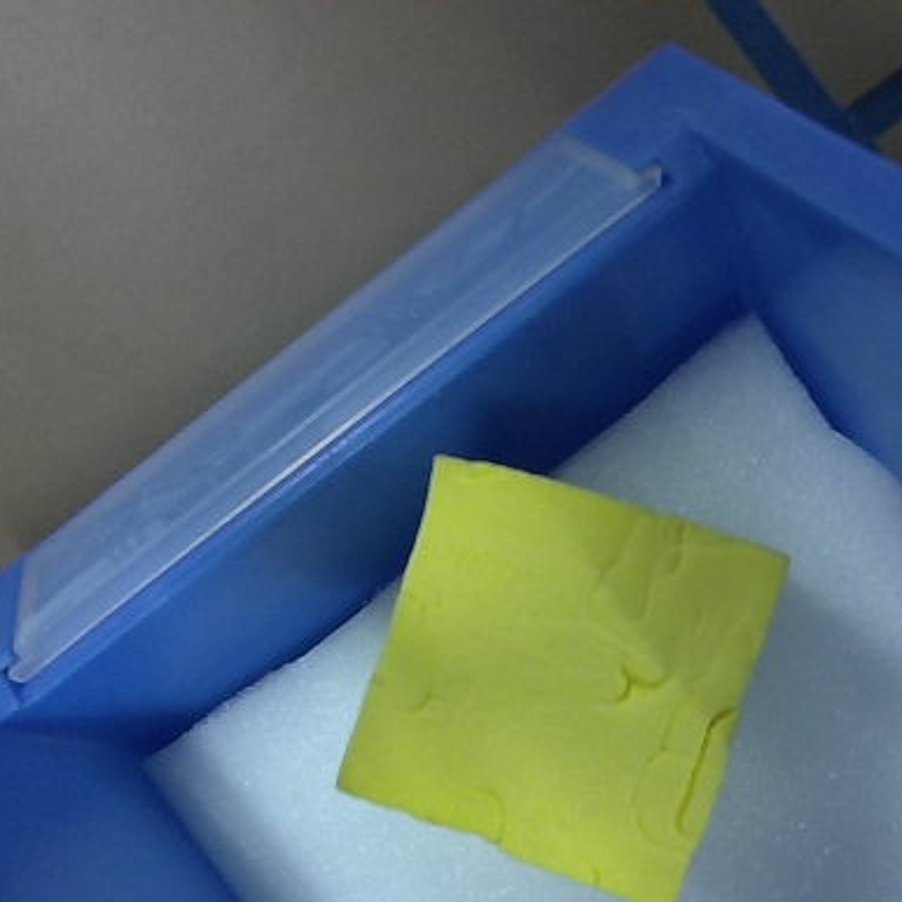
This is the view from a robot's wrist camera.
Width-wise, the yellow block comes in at 2.3 in.
